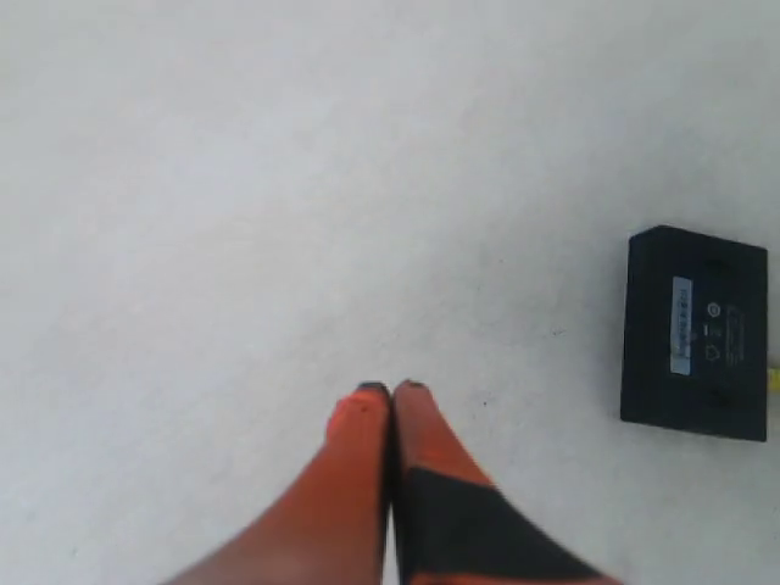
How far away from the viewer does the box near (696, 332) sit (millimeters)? 244 millimeters
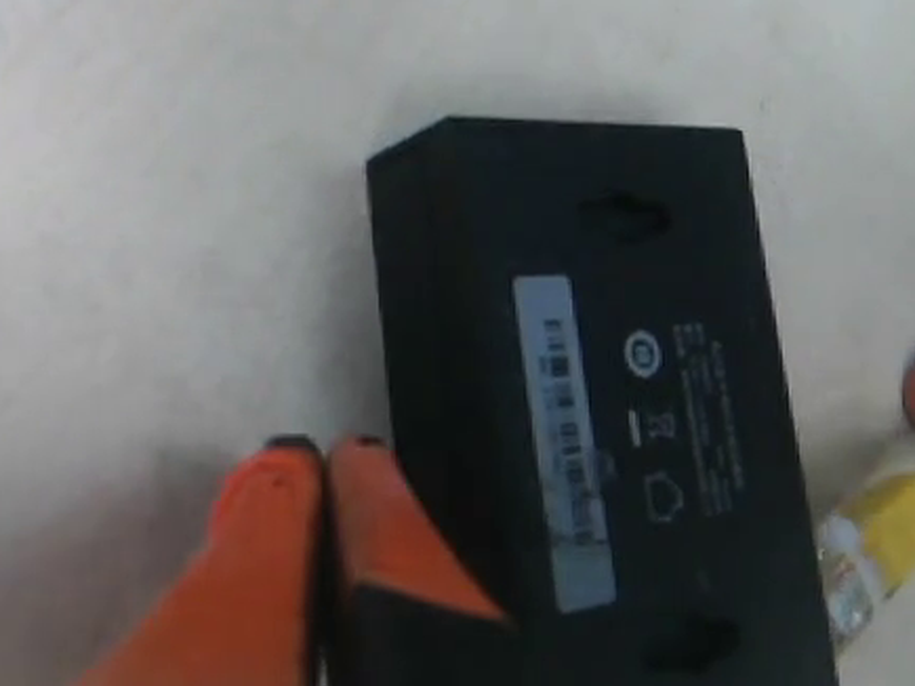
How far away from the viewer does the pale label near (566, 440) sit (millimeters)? 119 millimeters
